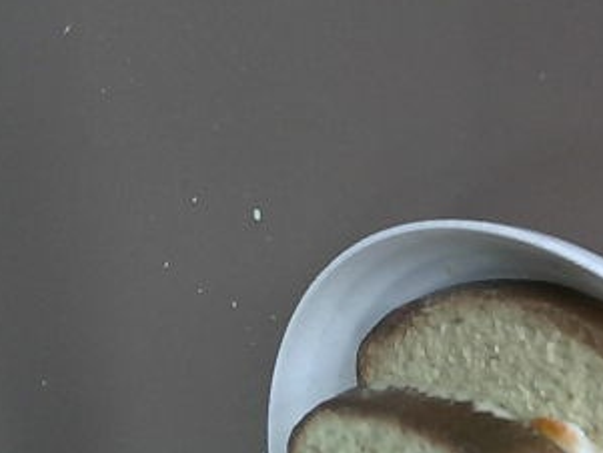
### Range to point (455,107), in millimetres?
It's roughly 257 millimetres from the lens.

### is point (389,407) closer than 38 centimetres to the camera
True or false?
True.

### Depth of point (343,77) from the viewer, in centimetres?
About 29.2 centimetres from the camera.

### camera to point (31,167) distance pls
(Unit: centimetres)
Its depth is about 48.7 centimetres.

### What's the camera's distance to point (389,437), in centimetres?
It's about 21.1 centimetres away.

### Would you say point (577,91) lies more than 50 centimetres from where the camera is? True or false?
False.

